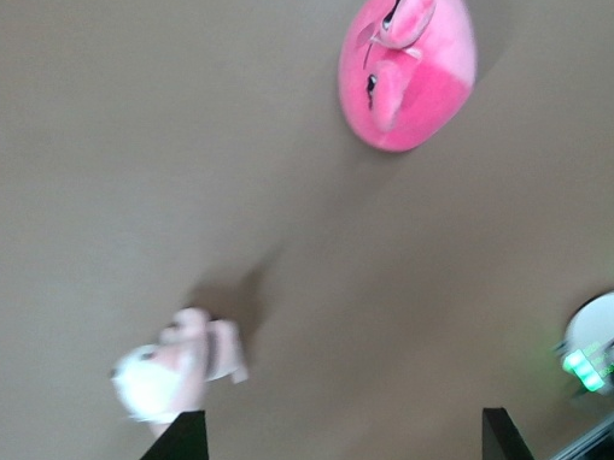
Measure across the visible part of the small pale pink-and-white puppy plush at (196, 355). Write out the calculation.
True size ≈ 18.5 cm
Edge pixels: (123, 403), (237, 329)
Size in pixels = √((237 - 123)² + (403 - 329)²) = 136 px
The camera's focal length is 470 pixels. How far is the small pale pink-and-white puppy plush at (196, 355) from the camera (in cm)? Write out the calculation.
Distance from the camera = focal length · true size / size in pixels = 470 · 18.5 / 136 = 63.9 cm
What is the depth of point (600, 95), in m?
0.611
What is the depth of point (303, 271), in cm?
70.8
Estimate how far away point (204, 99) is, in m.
0.599
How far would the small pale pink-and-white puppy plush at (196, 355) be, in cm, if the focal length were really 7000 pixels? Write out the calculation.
Distance from the camera = focal length · true size / size in pixels = 7000 · 18.5 / 136 = 952.2 cm
